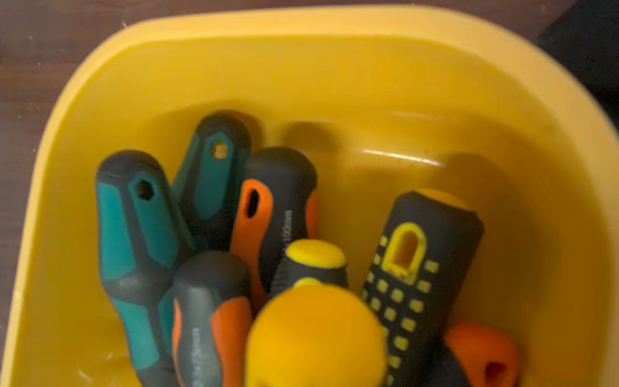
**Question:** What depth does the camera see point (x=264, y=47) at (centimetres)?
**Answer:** roughly 10.0 centimetres

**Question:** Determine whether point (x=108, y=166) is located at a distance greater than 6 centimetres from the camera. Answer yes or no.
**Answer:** yes

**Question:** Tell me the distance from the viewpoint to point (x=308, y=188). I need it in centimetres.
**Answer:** roughly 13.4 centimetres

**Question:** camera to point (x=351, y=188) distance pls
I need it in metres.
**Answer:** roughly 0.146 metres

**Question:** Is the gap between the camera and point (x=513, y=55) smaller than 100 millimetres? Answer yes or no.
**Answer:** yes

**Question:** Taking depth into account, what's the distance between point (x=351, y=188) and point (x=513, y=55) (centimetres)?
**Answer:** roughly 7.9 centimetres

